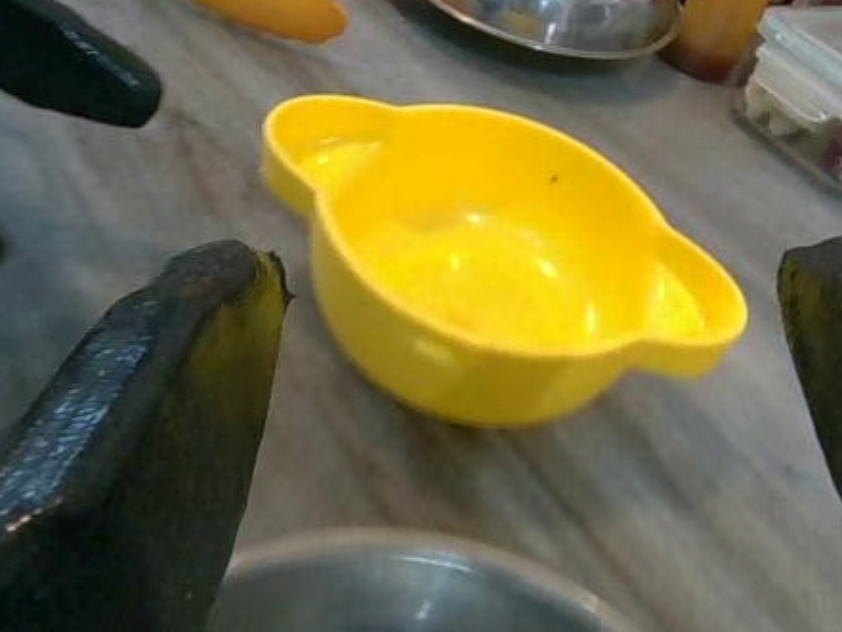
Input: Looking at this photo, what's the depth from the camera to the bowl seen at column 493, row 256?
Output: Estimated at 25.5 cm.
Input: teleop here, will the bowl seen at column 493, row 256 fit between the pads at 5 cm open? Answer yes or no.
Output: no
